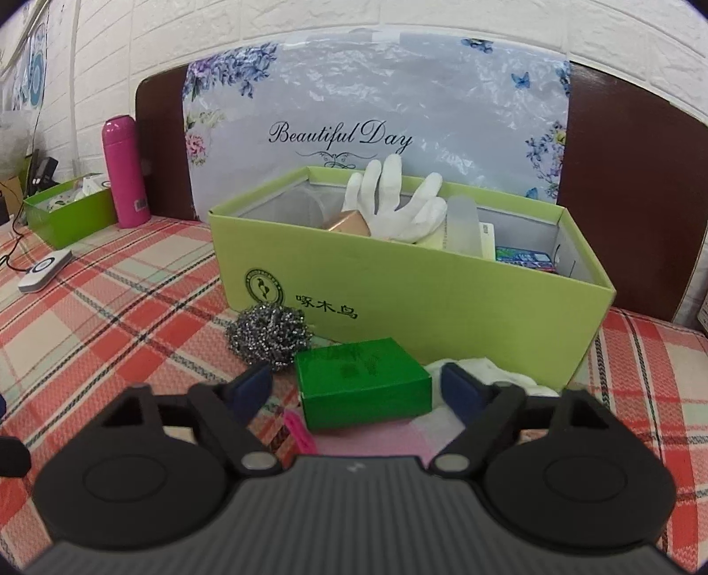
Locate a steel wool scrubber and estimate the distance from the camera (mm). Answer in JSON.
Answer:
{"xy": [268, 334], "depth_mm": 193}

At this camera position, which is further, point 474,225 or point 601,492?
point 474,225

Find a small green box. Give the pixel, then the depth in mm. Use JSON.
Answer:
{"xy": [363, 381], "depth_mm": 137}

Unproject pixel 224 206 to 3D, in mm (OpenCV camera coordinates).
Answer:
(-101, -62, 237)

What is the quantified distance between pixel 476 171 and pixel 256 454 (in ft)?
1.027

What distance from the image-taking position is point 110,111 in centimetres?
47.7

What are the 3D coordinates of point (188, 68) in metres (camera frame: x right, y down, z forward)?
(-0.243, -0.319, 0.358)

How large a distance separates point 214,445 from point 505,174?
0.321m

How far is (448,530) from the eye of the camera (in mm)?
38

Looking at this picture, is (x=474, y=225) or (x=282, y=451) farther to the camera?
(x=474, y=225)

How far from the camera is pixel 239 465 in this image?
55 mm

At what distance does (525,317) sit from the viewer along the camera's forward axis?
6.69 inches

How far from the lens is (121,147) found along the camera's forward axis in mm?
401

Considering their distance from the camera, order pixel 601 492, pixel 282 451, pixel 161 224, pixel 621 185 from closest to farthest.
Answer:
1. pixel 601 492
2. pixel 282 451
3. pixel 621 185
4. pixel 161 224

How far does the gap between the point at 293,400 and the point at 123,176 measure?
48.9cm

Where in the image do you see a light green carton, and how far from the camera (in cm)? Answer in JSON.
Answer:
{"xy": [443, 301], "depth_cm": 18.6}

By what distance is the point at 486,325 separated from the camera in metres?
0.183

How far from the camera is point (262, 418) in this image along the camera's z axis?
18.0cm

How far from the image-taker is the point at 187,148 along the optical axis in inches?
16.19

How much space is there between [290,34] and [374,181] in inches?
8.99
